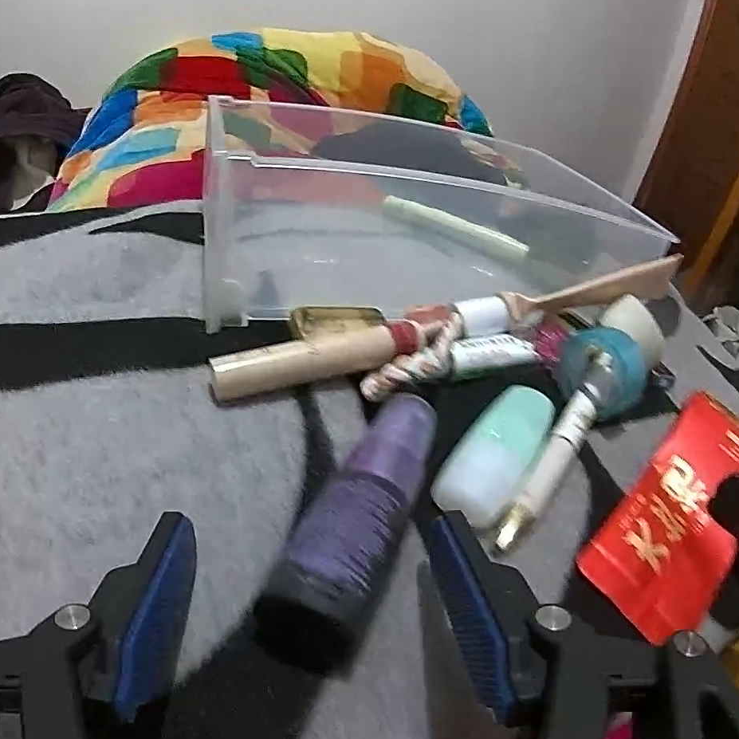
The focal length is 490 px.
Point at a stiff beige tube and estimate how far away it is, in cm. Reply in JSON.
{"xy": [245, 374], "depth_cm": 16.6}
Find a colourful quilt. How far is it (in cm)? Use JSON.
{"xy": [139, 151], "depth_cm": 58.1}
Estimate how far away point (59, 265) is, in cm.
21.7
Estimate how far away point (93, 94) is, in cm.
137.3
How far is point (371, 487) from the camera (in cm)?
12.1
